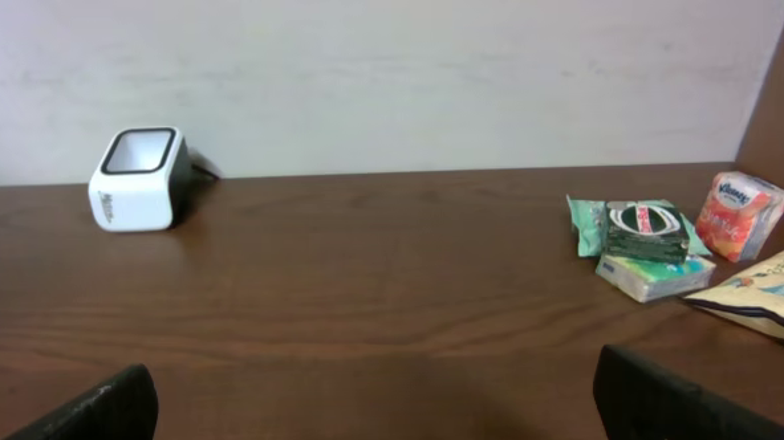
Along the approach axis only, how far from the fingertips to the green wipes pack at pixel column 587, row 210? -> 348 millimetres
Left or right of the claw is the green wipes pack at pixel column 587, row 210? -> Right
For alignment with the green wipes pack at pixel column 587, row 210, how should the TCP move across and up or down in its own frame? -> Right 230 millimetres and down 89 millimetres
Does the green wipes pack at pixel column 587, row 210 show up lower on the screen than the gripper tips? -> No
